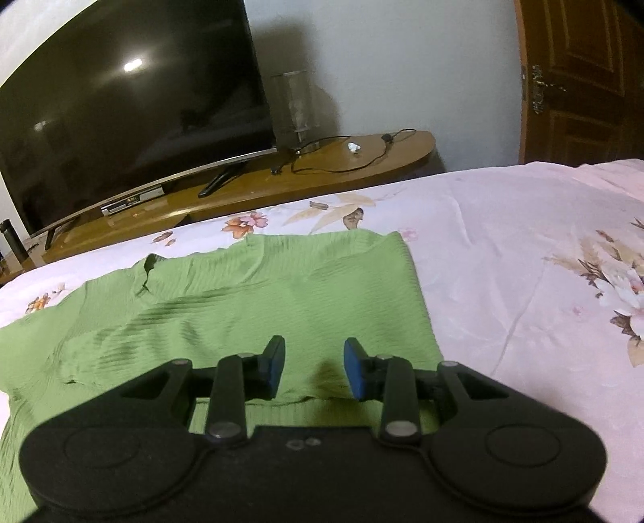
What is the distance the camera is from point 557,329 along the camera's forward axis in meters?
0.186

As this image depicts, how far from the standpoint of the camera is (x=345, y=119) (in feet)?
3.274

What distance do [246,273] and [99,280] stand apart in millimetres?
247

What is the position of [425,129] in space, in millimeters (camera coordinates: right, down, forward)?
(428, -549, 1007)

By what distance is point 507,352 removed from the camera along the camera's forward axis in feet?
0.611

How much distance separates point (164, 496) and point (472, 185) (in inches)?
18.87

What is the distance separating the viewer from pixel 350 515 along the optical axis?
0.035 m

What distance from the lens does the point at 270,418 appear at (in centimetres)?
18.1

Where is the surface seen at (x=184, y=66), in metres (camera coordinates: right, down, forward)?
(-0.357, -0.567, 0.626)

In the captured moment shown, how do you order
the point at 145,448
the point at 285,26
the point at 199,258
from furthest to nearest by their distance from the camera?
the point at 285,26, the point at 199,258, the point at 145,448

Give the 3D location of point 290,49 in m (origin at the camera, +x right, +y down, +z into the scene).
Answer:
(-0.081, -0.768, 0.827)

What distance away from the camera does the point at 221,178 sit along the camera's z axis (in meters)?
0.829

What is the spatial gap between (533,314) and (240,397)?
0.809 feet

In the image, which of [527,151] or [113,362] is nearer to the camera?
[113,362]

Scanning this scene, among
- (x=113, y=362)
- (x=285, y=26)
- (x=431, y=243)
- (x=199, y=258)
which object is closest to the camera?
(x=113, y=362)

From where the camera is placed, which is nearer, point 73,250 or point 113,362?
point 113,362

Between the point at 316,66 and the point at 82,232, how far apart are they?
3.417 feet

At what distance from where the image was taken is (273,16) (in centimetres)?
74.2

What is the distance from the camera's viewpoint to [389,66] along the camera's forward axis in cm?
86.4

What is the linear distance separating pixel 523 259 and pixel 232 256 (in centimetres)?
32.4

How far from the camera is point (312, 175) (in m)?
0.764

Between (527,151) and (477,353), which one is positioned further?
(527,151)

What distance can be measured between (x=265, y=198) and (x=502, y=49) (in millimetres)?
1116
